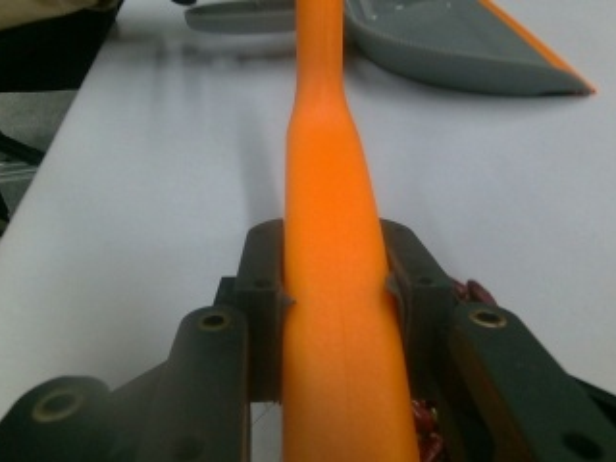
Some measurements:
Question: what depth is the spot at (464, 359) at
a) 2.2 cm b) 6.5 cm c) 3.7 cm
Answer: b

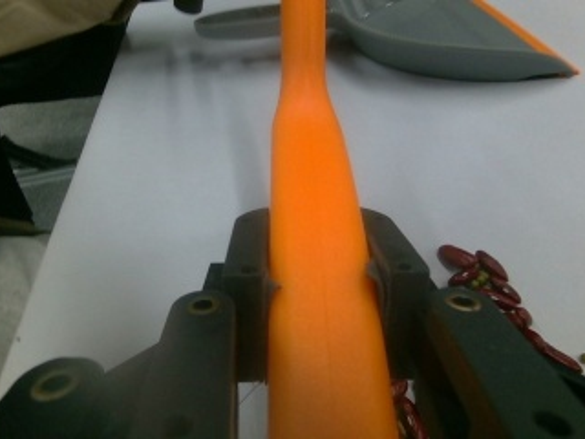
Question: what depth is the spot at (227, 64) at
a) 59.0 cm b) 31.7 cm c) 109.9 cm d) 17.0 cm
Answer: b

